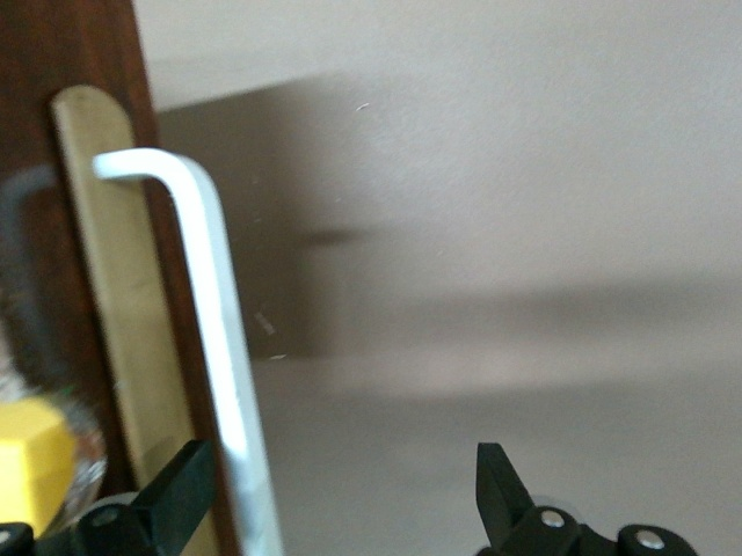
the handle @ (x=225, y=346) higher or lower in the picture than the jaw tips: higher
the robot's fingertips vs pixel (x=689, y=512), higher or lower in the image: higher
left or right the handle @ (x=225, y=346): left
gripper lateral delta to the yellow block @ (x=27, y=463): 0.085 m to the left
